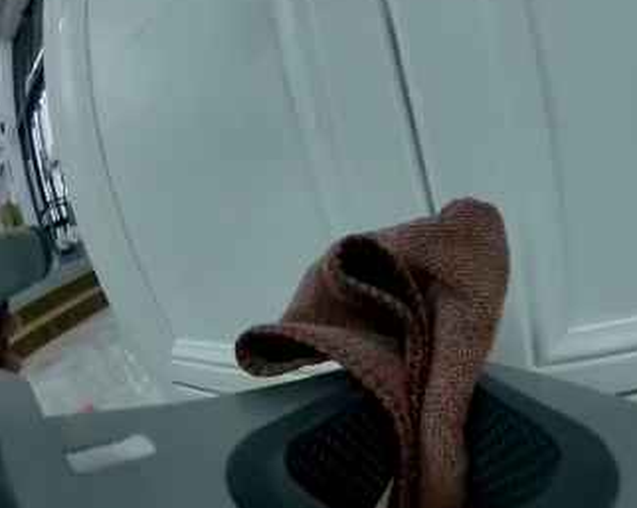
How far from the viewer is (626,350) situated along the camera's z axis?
9.0cm

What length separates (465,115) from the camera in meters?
0.092

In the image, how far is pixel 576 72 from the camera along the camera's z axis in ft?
0.214

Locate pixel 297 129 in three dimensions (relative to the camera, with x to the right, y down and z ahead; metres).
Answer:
(-0.012, -0.055, 0.134)

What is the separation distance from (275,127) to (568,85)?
12.7 centimetres

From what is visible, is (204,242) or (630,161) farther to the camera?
(204,242)

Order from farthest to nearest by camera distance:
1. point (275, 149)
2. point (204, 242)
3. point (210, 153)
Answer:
point (204, 242)
point (210, 153)
point (275, 149)

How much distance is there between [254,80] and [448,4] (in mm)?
95

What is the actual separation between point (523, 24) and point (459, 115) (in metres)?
0.042

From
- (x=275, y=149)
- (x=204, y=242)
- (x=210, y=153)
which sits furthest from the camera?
(x=204, y=242)

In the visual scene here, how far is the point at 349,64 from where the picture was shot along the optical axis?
0.108 meters

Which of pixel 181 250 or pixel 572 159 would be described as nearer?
pixel 572 159

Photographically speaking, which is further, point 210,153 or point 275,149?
point 210,153

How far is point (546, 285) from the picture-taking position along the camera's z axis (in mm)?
102

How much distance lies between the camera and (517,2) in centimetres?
6.6

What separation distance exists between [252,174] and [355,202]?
59 mm

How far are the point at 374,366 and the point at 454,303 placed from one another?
2.8cm

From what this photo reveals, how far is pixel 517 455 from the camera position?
57 mm

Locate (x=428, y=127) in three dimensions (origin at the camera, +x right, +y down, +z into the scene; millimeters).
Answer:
(39, -48, 102)

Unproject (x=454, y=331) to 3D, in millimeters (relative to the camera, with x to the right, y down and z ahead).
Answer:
(35, 22, 75)

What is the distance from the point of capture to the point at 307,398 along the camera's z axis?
8.0cm

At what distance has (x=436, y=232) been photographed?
0.076m
